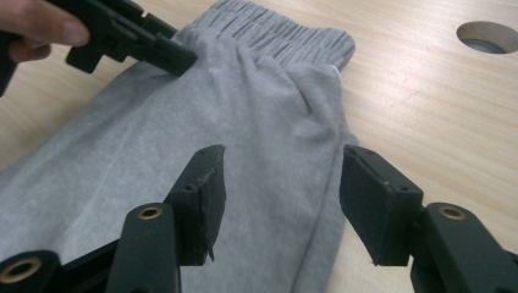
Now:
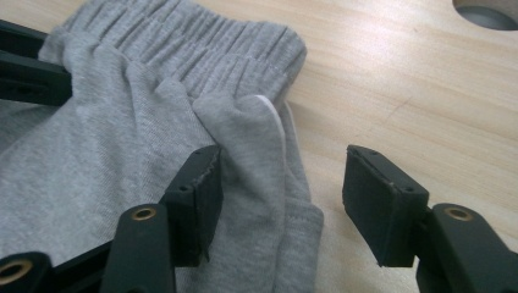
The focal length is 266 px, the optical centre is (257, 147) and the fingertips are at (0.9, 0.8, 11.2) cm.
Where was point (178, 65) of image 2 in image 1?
[271, 50]
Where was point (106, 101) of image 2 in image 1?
[225, 68]
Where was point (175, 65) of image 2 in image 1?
[269, 50]
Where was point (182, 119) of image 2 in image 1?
[277, 75]
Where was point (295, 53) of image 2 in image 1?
[349, 46]
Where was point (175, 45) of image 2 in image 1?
[269, 39]
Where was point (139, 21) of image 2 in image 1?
[247, 23]
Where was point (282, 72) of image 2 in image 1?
[341, 57]
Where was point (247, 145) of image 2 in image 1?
[321, 89]
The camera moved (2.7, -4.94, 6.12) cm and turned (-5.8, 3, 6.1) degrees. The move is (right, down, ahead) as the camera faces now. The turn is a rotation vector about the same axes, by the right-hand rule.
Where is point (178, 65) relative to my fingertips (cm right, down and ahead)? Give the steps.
In image 1: (271, 50)
Lens distortion: small
Corrected for the turn = (271, 50) rotated by (5.8, -3, -6.1) degrees = (245, 18)
Disparity in x = 245 - 178 = 67 px
Pixels from centre = 245 - 257 = -12 px
Depth = (focal length * move right - pixels from centre * move ahead) / disparity = (266 * 2.7 - (-12) * 6.12) / 67 = (718.2 - (-73.44)) / 67 = 791.64 / 67 = 11.8 cm
Right of the camera = (x - centre x) * depth / focal length = (178 - 257) * 11.8 / 266 = -3.5 cm
Down from the camera = (y - centre y) * depth / focal length = (65 - 147) * 11.8 / 266 = -3.6 cm
Offset = (right, down, depth) - fingertips = (-3.5, -3.6, 11.8) - (0.9, 0.8, 11.2) = (-4.4, -4.4, 0.6) cm
Would closing now pinch that exact spot? no
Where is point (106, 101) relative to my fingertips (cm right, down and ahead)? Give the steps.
In image 1: (225, 68)
Lens distortion: small
Corrected for the turn = (225, 68) rotated by (5.8, -3, -6.1) degrees = (199, 42)
Disparity in x = 199 - 106 = 93 px
Pixels from centre = 199 - 257 = -58 px
Depth = (focal length * move right - pixels from centre * move ahead) / disparity = (266 * 2.7 - (-58) * 6.12) / 93 = (718.2 - (-354.96)) / 93 = 1073.16 / 93 = 11.5 cm
Right of the camera = (x - centre x) * depth / focal length = (106 - 257) * 11.5 / 266 = -6.5 cm
Down from the camera = (y - centre y) * depth / focal length = (101 - 147) * 11.5 / 266 = -2.0 cm
Offset = (right, down, depth) - fingertips = (-6.5, -2.0, 11.5) - (0.9, 0.8, 11.2) = (-7.4, -2.8, 0.3) cm
Would closing now pinch that exact spot? no
